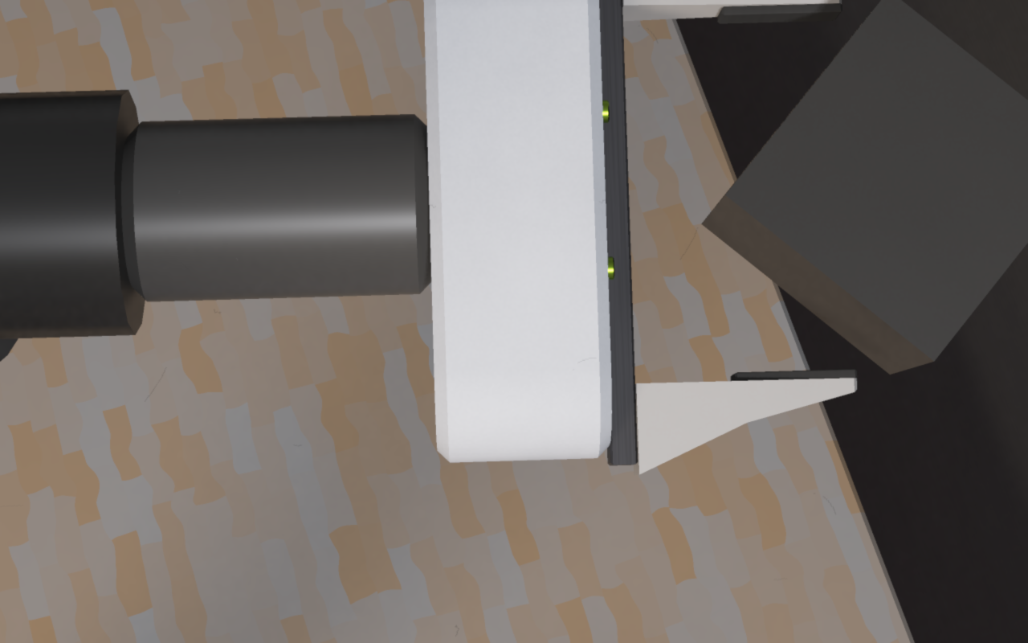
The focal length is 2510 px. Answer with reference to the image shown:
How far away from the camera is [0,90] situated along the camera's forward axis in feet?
3.26

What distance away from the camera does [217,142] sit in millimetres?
542

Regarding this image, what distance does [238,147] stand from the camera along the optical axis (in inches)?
21.31

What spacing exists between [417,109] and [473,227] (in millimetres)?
463

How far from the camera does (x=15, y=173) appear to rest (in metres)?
0.53

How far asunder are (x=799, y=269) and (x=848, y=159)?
2.9cm

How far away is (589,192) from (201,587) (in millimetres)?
411

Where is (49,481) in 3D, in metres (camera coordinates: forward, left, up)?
(0.922, 0.171, -0.059)

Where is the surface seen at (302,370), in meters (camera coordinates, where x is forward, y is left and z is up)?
(0.942, 0.080, -0.019)

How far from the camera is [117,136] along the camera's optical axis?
0.54 metres

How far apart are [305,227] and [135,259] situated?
0.04 m

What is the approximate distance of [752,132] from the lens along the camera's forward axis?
4.205ft

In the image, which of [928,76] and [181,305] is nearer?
[928,76]

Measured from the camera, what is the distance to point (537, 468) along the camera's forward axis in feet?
3.04

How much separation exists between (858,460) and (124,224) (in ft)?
2.48

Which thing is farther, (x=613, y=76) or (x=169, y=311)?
(x=169, y=311)

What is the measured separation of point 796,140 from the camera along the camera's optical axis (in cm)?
53.1

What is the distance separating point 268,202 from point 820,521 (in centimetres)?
42.7

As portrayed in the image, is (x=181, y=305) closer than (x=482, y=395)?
No

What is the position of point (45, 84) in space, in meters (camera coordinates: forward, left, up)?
(0.995, 0.186, 0.094)

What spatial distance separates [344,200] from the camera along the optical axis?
0.54 m
